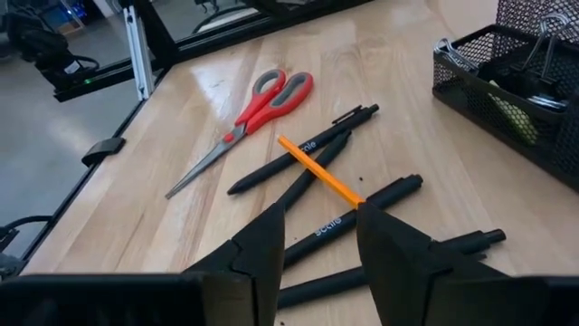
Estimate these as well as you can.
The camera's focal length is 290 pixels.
Should a rope on the organizer near (537, 129) be pulled leftwards to centre it in the frame? Format: JSON

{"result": "yes"}

Poking the organizer near (537, 129) so it moves toward the image's vertical centre line: right or left side? Format: JSON

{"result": "right"}

